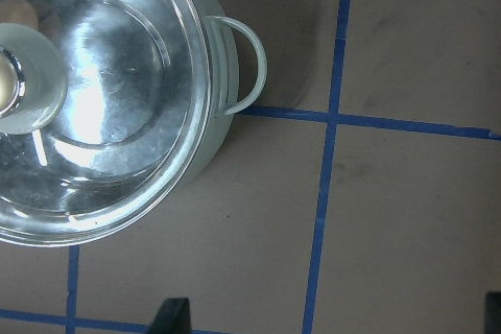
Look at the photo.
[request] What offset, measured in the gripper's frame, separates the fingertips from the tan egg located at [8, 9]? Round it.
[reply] 24 cm left, 13 cm up, 24 cm forward
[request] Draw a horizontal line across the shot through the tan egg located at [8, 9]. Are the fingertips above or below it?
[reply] below
